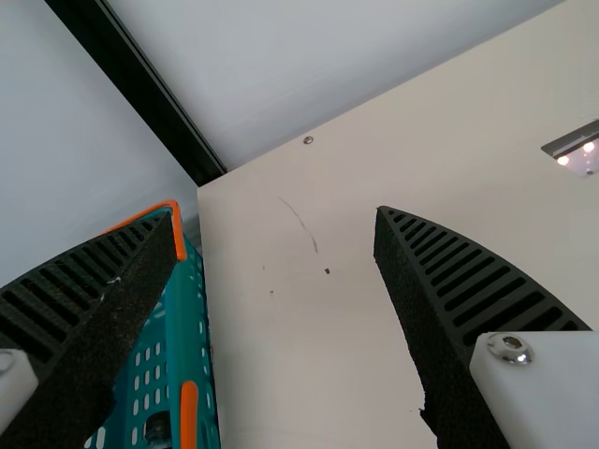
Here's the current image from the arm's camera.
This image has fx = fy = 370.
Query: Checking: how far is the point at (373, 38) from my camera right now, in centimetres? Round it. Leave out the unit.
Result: 48
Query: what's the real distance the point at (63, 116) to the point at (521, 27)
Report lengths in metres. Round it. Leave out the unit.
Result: 0.59
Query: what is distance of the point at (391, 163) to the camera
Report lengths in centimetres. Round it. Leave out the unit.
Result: 40
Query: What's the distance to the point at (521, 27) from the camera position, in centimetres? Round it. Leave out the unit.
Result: 47
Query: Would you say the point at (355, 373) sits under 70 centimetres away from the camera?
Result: Yes
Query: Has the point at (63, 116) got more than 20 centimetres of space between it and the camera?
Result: Yes
